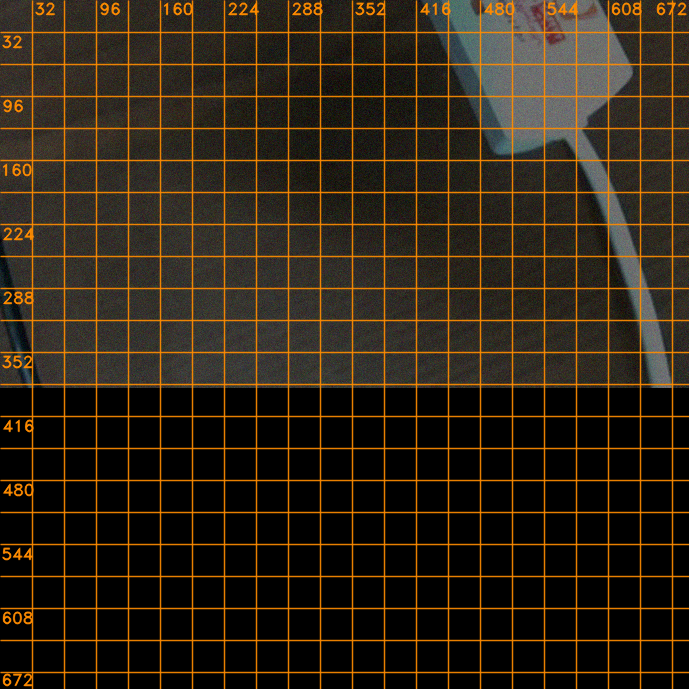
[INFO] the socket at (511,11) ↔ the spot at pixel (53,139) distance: 0.20 m
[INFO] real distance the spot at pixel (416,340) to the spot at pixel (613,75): 0.13 m
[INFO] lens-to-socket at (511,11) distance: 0.27 m
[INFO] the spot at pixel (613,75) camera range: 0.26 m
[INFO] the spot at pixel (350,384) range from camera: 0.26 m
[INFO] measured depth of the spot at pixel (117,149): 0.28 m
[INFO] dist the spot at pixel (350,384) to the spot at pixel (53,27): 0.20 m
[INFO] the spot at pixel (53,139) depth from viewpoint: 0.28 m
